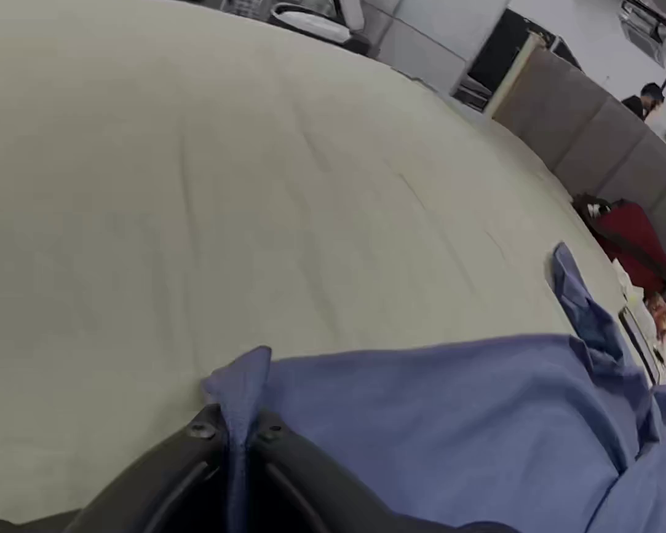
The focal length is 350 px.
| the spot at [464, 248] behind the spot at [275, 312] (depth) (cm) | 13.7 |
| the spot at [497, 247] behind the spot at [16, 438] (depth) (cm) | 26.6 |
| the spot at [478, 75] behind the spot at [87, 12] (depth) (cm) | 353.5 |
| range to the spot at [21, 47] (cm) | 19.4 |
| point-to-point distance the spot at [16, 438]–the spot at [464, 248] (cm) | 30.7 |
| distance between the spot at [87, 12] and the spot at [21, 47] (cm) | 19.1 |
